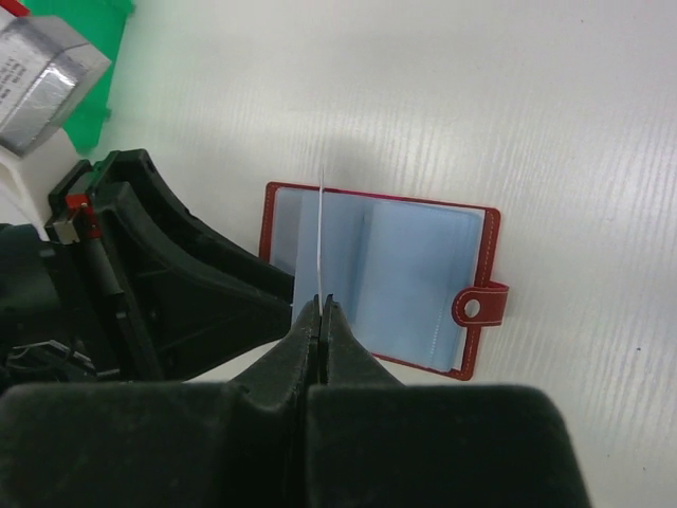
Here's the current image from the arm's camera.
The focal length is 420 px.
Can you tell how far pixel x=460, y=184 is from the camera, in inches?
Roughly 9.6 inches.
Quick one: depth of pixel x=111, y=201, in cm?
15.9 centimetres or so.
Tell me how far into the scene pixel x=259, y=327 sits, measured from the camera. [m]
Somewhere near 0.217 metres.
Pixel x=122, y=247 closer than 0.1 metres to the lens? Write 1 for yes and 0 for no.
0
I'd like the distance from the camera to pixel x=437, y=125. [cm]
Maybe 24.7 centimetres.
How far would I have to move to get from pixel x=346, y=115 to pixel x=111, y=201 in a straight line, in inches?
I get 6.3 inches.
